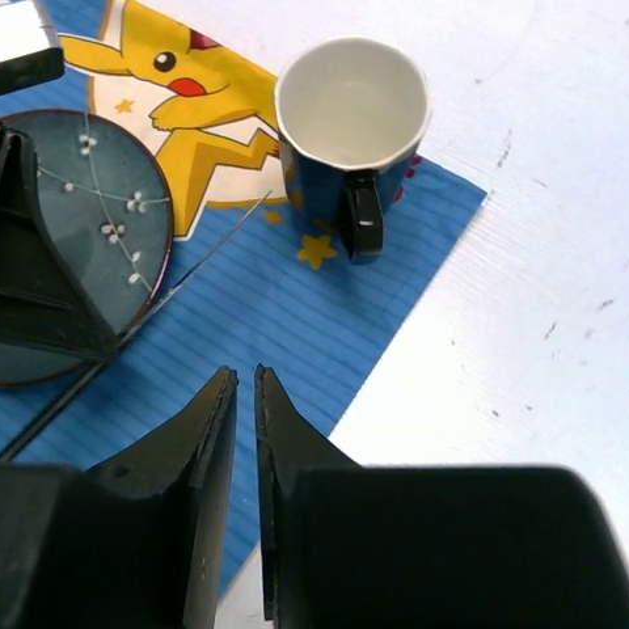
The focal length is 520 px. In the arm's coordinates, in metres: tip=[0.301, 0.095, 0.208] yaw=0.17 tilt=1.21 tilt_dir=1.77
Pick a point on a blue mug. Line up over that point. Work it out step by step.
Blue mug: pixel (353, 110)
Where the gripper would land: (276, 441)
Error right in the image ≈ 0.047 m
Error up in the image ≈ 0.168 m
Image right, in the arm's axes = (cos(yaw), sin(yaw)) = (cos(0.17), sin(0.17)) = (0.986, 0.169)
Image up, in the arm's axes = (-sin(yaw), cos(yaw)) = (-0.169, 0.986)
Move = error right × image right + error up × image up = 0.047 × (0.986, 0.169) + 0.168 × (-0.169, 0.986) = (0.018, 0.174) m
Goal = tip + move = (0.301, 0.095) + (0.018, 0.174) = (0.319, 0.269) m
Length of the move = √(0.018² + 0.174²) = 0.175 m
Already lined up (within 0.02 m)? 0.175 ≥ 0.02, so no
